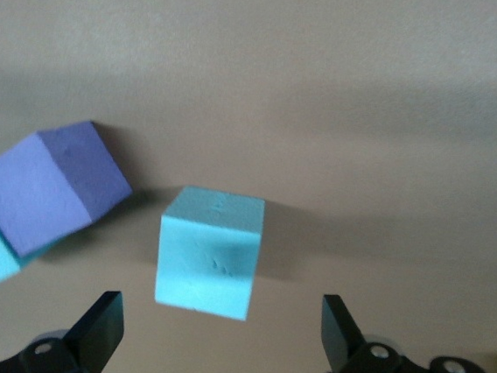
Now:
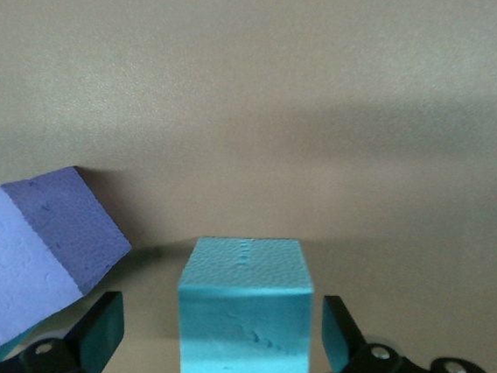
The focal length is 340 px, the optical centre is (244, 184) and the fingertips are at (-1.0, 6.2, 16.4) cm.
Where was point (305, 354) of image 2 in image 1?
[249, 281]
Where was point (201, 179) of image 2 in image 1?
[192, 141]
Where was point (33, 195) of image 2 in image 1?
[59, 142]
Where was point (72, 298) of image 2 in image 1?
[84, 223]
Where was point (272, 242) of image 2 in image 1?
[243, 198]
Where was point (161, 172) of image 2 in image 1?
[161, 133]
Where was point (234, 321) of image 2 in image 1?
[200, 249]
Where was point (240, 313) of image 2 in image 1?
[205, 245]
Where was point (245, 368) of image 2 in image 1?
[204, 286]
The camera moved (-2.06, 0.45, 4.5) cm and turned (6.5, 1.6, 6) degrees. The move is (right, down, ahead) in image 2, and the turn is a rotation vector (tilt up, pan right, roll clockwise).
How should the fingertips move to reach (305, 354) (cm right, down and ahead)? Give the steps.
Same point in image 1: (249, 281)
Lens distortion: small
Without the rotation = (249, 281) rotated by (-6.5, -1.6, -6) degrees = (252, 324)
Shift in x = 252 - 305 = -53 px
Pixels from centre = 252 - 244 = 8 px
Depth = (focal length × move right - pixels from centre × move ahead) / shift = (340 × (-2.06) - 8 × 4.5) / (-53) = (-700.4 - 36) / (-53) = -736.4 / (-53) = 13.9 cm
Right of the camera = (x - centre x) × depth / focal length = (305 - 244) × 13.9 / 340 = 2.5 cm
Down from the camera = (y - centre y) × depth / focal length = (354 - 184) × 13.9 / 340 = 7.0 cm
Offset = (right, down, depth) - fingertips = (2.5, 7.0, 13.9) - (-1.0, 6.2, 16.4) = (3.5, 0.8, -2.5) cm
If I closed now, would that point be between the fingertips? maybe
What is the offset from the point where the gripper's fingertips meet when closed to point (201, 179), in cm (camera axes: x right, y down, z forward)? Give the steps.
Same point in image 1: (192, 141)
Lens distortion: small
Without the rotation = (192, 141) rotated by (-6.5, -1.6, -6) degrees = (180, 186)
Shift in x = 180 - 201 = -21 px
Pixels from centre = 180 - 244 = -64 px
Depth = (focal length × move right - pixels from centre × move ahead) / shift = (340 × (-2.06) - (-64) × 4.5) / (-21) = (-700.4 - (-288)) / (-21) = -412.4 / (-21) = 19.6 cm
Right of the camera = (x - centre x) × depth / focal length = (201 - 244) × 19.6 / 340 = -2.5 cm
Down from the camera = (y - centre y) × depth / focal length = (179 - 184) × 19.6 / 340 = -0.3 cm
Offset = (right, down, depth) - fingertips = (-2.5, -0.3, 19.6) - (-1.0, 6.2, 16.4) = (-1.5, -6.5, 3.2) cm
If I closed now, would that point be between the fingertips? no
